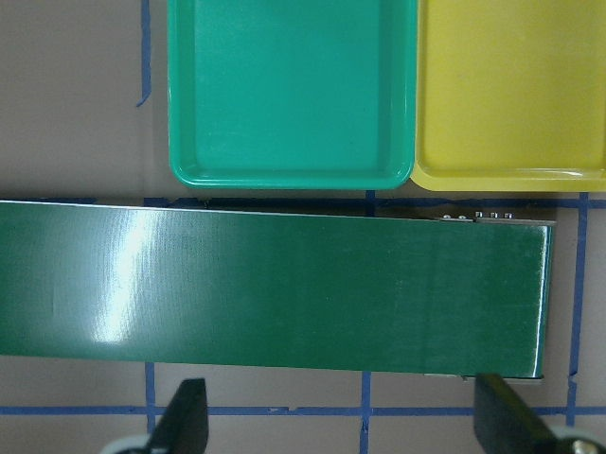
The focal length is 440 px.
Is the green tray @ (291, 94) right of the gripper or left of it? left
After going 70 cm forward, am I still short of the green tray @ (291, 94)? No.
Is the green tray @ (291, 94) higher or lower than the gripper's aim point in the wrist camera, and by what distance (cm)? Positive means down. -16.4
